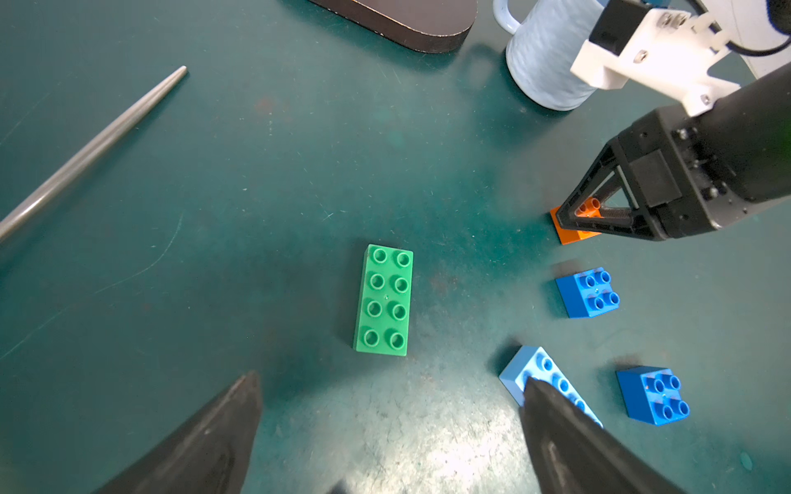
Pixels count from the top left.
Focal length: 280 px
**Need the closer of the long green brick and the pale blue mug to the camera. Reply in plain English.**
The long green brick sits closer.

**What's the actual width across the long green brick? Reply in plain English.**
Looks like 1.3 inches.

